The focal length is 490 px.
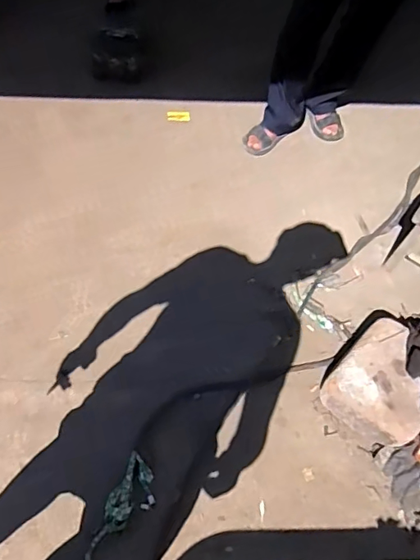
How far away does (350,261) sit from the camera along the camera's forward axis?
1.587 metres

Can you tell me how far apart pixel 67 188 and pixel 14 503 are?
0.986 metres

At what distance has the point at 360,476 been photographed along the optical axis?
125.7cm

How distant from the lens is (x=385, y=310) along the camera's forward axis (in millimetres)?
1502

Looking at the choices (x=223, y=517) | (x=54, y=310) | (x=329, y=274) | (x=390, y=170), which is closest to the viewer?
(x=223, y=517)

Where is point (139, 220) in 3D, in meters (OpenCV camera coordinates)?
(-0.238, -0.201, 1.613)

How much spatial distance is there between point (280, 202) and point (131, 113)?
672 mm

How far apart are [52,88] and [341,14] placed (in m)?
1.074

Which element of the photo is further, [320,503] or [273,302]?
[273,302]

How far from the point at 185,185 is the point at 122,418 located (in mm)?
832

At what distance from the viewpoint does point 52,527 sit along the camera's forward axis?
1.096m

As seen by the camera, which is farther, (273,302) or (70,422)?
(273,302)

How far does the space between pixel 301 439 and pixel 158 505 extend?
1.319ft

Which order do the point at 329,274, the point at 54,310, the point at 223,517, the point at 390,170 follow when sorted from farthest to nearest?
the point at 390,170
the point at 329,274
the point at 54,310
the point at 223,517

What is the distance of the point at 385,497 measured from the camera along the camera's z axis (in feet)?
4.045

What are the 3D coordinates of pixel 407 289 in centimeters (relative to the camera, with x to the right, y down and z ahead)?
(57.9, 2.9, 154.6)

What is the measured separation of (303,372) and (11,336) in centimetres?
82.0

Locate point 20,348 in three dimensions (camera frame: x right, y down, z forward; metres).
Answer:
(-0.531, 0.191, 1.304)

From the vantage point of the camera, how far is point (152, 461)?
121.2 cm

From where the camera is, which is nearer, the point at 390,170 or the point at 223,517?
the point at 223,517

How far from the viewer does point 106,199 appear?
63.97 inches

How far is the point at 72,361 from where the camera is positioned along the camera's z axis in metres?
1.313

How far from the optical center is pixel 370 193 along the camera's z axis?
170.7 cm
